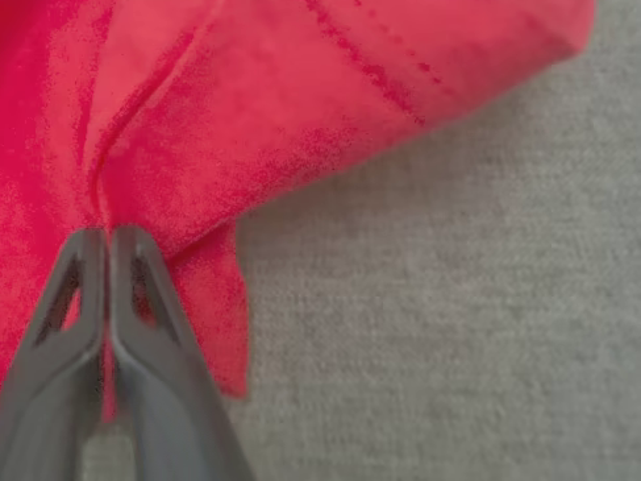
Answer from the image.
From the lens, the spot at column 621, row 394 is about 11.0 cm away.
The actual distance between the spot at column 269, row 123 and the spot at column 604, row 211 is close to 5.9 cm.
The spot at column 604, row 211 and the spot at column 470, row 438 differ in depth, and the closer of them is the spot at column 470, row 438.
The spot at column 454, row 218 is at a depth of 12.7 cm.
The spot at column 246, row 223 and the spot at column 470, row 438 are 5.3 cm apart.
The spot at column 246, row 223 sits 12.6 cm from the camera.
